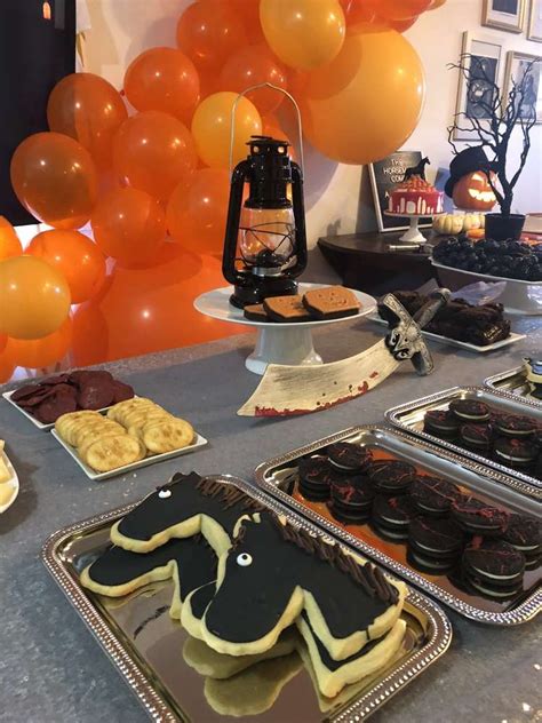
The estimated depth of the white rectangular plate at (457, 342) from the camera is 1.52 metres.
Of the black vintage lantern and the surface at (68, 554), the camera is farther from the black vintage lantern.
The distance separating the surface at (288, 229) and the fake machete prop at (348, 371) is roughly 0.24 metres.
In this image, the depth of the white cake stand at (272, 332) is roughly 1.41 metres.
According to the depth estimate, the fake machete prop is 1.31 metres from the camera.
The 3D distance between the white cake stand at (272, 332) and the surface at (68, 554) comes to 0.52 metres.
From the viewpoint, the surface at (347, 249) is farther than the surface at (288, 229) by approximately 0.75 metres.
